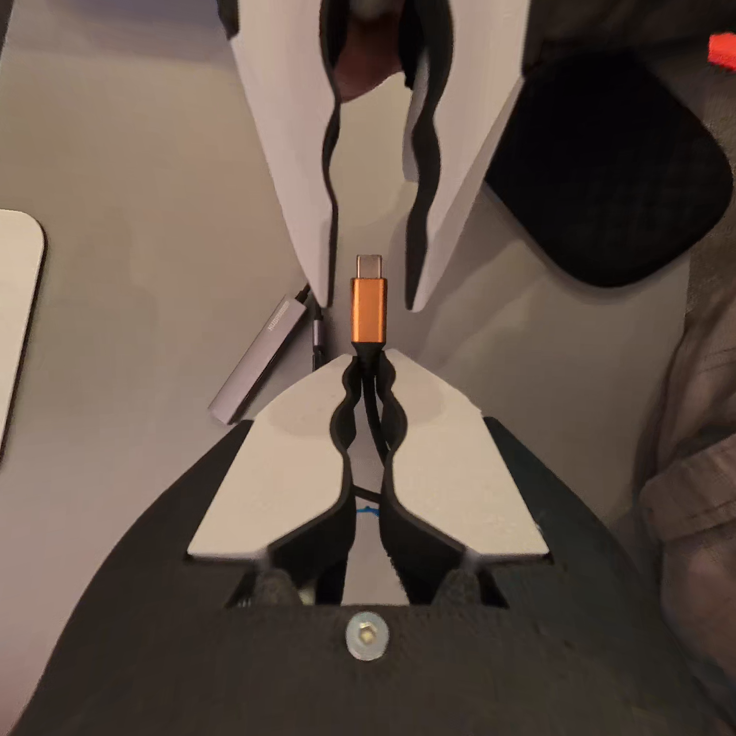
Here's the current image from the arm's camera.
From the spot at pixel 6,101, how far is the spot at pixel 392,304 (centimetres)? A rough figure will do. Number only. 38
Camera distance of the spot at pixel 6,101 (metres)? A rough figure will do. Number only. 0.32
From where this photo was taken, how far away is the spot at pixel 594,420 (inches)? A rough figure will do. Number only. 10
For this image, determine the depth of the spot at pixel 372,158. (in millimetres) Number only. 286
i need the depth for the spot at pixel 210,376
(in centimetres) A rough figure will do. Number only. 27
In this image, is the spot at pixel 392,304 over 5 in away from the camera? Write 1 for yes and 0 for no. 1
